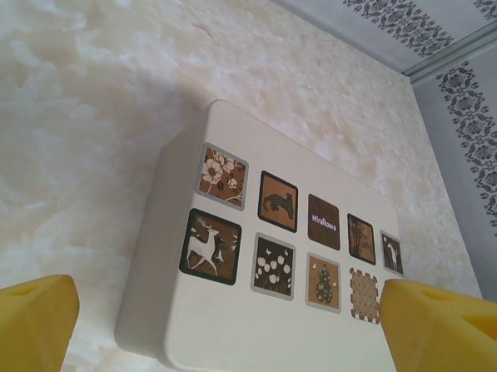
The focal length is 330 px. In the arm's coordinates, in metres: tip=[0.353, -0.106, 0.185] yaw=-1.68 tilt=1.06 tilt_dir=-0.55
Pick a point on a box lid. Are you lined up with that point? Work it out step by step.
Box lid: pixel (240, 322)
Going straight down, the gripper lands at: (72, 315)
Gap right in the picture ≈ 0.075 m
Gap up in the picture ≈ -0.004 m
Picture right, in the arm's axes = (cos(yaw), sin(yaw)) = (cos(-1.68), sin(-1.68)) = (-0.109, -0.994)
Picture up, in the arm's axes = (-sin(yaw), cos(yaw)) = (0.994, -0.109)
Move = gap right × picture right + gap up × picture up = 0.075 × (-0.109, -0.994) + (-0.004) × (0.994, -0.109) = (-0.012, -0.074) m
New position = tip + move = (0.353, -0.106) + (-0.012, -0.074) = (0.341, -0.180) m
Distance to move = √((-0.012)² + (-0.074)²) = 0.075 m
Lined up (within 0.02 m)? 0.075 ≥ 0.02, so no
